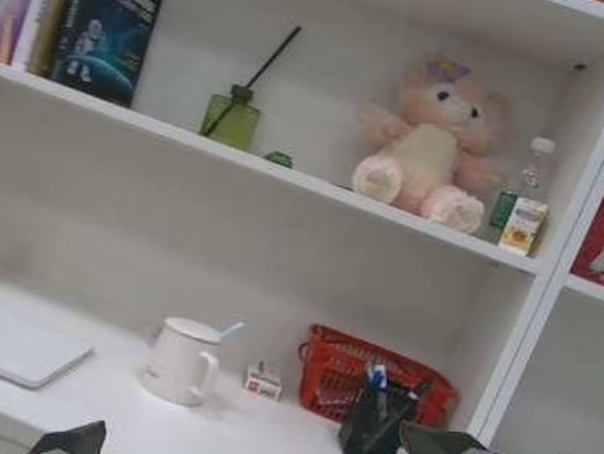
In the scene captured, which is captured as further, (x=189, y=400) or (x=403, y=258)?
(x=403, y=258)

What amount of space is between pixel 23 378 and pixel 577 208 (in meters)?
0.737

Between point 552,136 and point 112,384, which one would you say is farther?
point 552,136

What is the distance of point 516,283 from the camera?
0.956m

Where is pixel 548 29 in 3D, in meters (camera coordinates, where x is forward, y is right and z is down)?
(0.971, 0.347, -0.278)

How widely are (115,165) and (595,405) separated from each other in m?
0.948

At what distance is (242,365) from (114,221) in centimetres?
35.1

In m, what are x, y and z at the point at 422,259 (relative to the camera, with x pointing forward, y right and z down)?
(1.124, 0.207, 0.060)

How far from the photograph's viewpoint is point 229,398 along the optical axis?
0.873m

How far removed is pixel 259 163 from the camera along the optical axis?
79.6 centimetres

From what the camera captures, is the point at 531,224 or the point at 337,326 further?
the point at 337,326

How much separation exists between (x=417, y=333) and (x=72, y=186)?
67.7 centimetres

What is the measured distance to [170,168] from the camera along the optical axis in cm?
111.8

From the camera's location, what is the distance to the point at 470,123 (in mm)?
1025

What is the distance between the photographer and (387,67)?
111.4cm

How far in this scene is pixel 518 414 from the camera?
3.701ft

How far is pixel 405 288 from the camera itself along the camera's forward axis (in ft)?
3.690

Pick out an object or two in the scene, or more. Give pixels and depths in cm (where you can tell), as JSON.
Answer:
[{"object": "tiny green toy car", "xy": [277, 160]}, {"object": "white mug", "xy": [182, 360], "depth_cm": 77.1}, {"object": "black pen holder", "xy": [376, 419], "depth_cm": 83.9}]
